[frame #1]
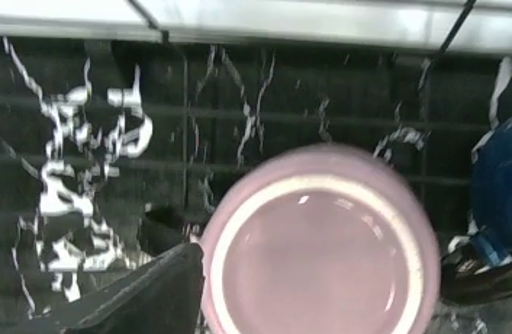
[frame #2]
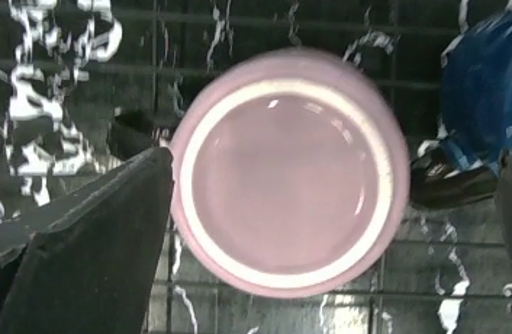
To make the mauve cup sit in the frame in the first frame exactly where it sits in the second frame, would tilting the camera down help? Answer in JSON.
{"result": "yes"}
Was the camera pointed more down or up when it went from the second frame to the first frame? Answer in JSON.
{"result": "up"}
